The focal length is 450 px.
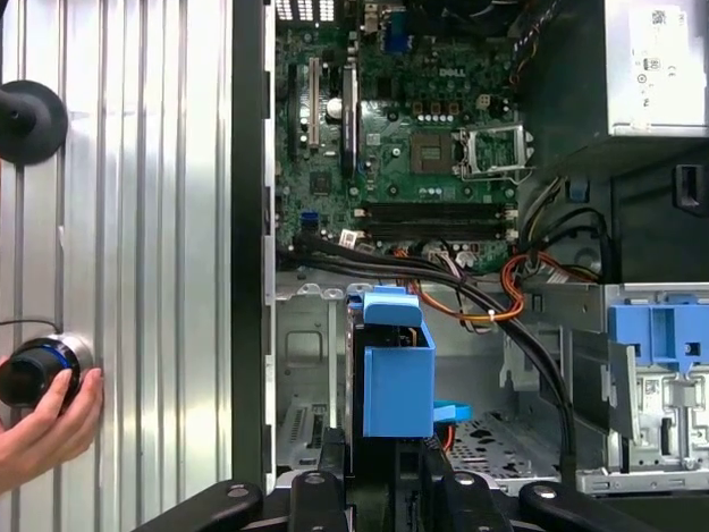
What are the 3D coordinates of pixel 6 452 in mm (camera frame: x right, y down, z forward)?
(-296, 158, 376)

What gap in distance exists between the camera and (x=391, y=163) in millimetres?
445

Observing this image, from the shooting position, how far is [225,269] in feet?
1.467

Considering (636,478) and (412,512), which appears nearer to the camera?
(412,512)

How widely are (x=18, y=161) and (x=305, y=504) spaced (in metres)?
0.494

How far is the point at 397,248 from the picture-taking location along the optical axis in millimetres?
435

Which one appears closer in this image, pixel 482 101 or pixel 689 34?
pixel 689 34

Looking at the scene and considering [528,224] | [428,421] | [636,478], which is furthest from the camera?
[528,224]

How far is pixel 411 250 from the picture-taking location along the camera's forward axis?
0.432 metres

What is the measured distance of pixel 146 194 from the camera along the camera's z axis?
0.448 metres

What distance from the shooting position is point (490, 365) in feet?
1.510

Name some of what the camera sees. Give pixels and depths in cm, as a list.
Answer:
- cage [310,377]: 44.7 cm
- blue carrier [397,373]: 12.4 cm

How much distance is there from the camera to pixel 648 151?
349mm

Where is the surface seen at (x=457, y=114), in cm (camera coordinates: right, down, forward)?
(10.3, -15.2, 44.9)

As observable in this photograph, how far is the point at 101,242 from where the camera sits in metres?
0.447

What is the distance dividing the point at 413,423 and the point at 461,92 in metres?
0.403

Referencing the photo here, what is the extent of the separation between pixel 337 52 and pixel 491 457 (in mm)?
397

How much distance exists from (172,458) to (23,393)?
146mm
